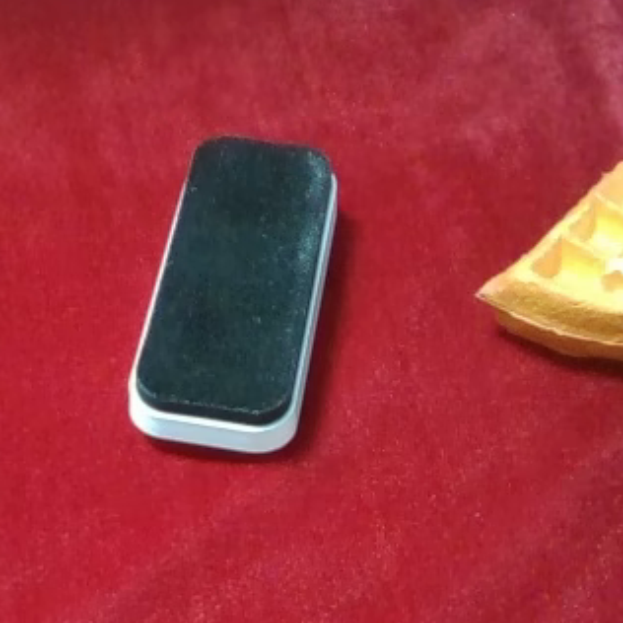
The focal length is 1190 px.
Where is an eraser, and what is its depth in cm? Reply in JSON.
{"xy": [235, 294], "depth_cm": 42.2}
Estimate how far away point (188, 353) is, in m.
0.410
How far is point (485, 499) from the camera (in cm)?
40.8
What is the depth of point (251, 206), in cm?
44.5
